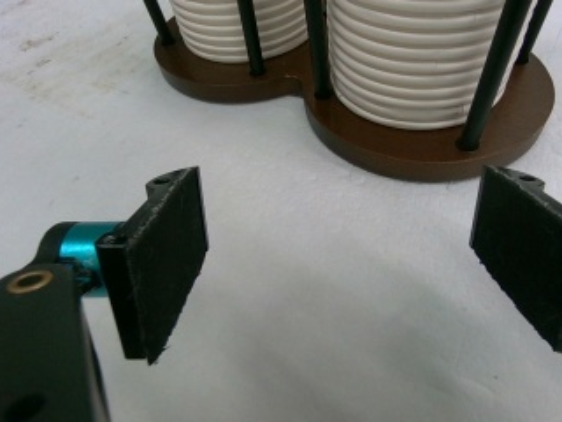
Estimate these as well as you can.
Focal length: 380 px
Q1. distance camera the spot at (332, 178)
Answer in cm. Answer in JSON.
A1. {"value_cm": 15.2}

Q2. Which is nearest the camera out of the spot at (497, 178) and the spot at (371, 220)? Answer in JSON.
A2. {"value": "spot at (497, 178)"}

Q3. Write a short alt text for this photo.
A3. Open black gripper jaws face a brown rack holding stacks of white ribbed items.

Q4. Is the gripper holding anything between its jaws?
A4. No, nothing

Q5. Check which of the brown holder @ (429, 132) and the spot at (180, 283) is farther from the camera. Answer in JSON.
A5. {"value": "brown holder @ (429, 132)"}

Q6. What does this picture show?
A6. A gripper with two dark pads is open over a white surface, with two white ribbed stacks standing on a brown base with dark upright rods behind it.

